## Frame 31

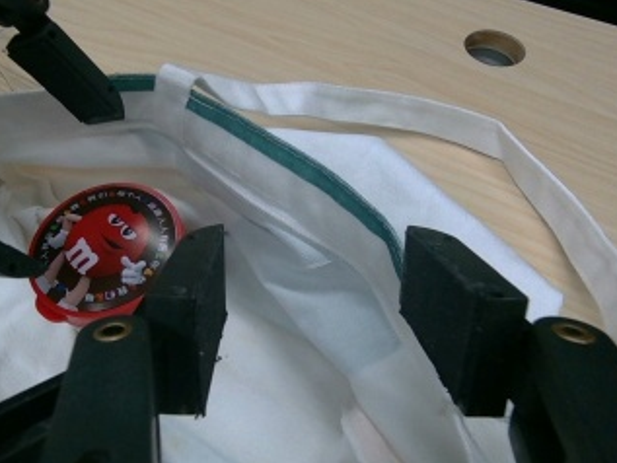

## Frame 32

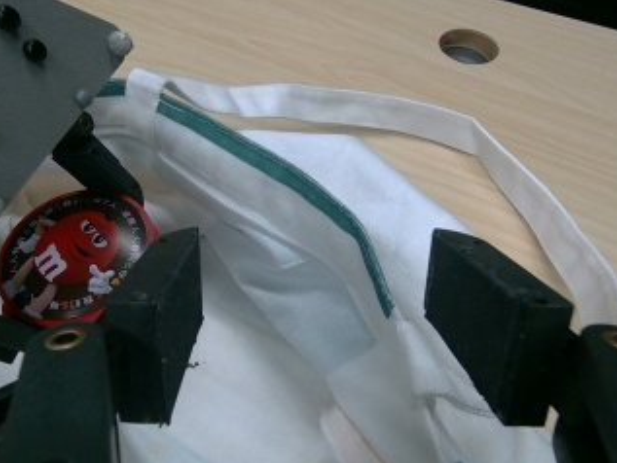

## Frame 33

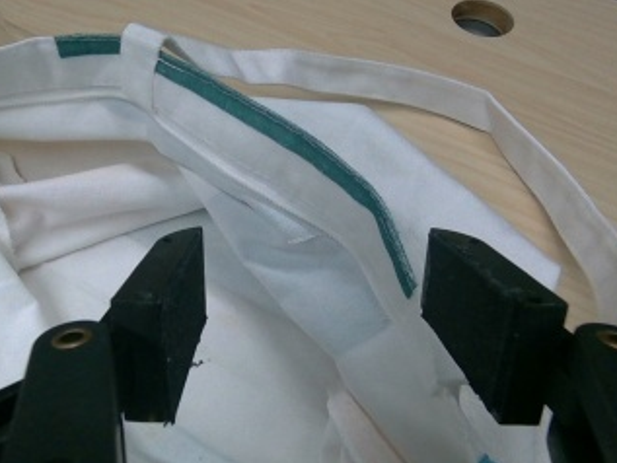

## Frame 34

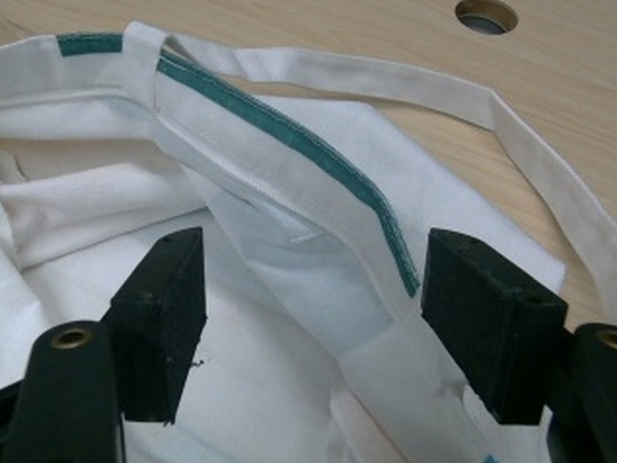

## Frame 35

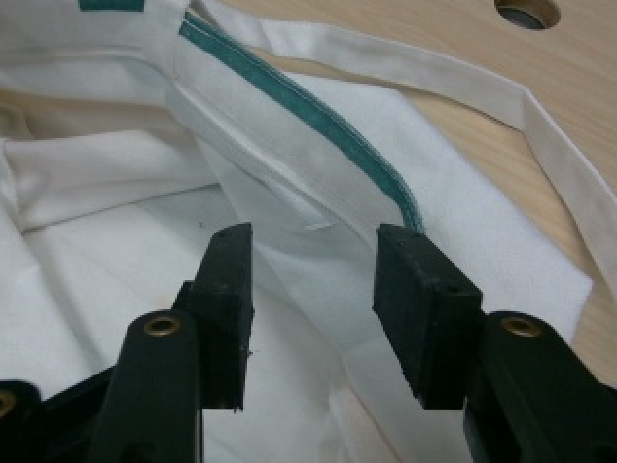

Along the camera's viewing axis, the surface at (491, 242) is 166 millimeters out.
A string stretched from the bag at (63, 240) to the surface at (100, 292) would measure 38 millimeters.
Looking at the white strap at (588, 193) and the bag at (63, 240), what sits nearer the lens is the bag.
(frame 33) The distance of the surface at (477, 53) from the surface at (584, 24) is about 104 millimeters.
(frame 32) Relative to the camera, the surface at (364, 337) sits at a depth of 178 millimeters.
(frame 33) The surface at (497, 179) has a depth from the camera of 273 millimeters.
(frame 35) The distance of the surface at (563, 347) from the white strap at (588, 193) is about 224 millimeters.
